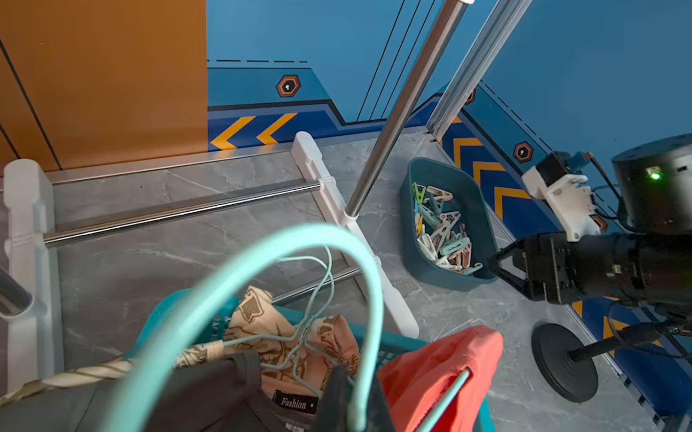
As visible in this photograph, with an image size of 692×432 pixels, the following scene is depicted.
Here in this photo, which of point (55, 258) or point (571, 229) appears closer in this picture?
point (571, 229)

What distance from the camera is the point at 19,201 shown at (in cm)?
37.5

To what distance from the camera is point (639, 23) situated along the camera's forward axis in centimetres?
48.9

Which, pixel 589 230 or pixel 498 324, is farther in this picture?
pixel 498 324

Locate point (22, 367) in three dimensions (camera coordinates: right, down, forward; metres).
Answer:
(-0.291, 0.127, 0.298)

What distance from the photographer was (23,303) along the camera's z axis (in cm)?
30.5

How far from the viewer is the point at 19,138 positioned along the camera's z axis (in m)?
0.417

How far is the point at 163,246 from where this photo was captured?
0.443 meters

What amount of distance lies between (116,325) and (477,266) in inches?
20.97

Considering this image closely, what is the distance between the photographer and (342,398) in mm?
80

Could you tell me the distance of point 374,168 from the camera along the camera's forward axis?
0.423m

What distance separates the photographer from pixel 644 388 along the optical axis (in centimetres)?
59.7

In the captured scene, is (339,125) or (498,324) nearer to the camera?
(498,324)

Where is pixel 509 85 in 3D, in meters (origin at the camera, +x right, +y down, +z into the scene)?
(0.367, -0.274, 0.685)

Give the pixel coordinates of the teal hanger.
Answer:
(304,234)

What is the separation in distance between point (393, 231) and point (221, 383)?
0.378m

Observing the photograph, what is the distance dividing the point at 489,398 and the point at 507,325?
130 millimetres

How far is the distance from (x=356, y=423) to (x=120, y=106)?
523mm
